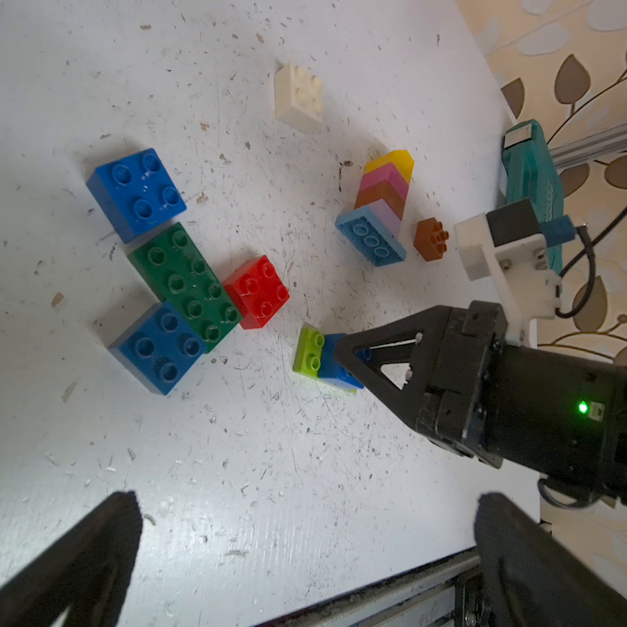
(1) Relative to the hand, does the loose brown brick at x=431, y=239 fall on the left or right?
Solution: right
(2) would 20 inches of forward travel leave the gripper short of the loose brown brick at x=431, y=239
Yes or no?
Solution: no
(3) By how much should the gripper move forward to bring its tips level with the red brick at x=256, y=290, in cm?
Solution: ~13 centimeters
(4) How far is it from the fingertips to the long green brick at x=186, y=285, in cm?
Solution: ~13 centimeters
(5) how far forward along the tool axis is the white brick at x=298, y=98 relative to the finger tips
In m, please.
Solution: ~0.22 meters
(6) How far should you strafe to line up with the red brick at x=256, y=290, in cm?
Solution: left 3 centimeters
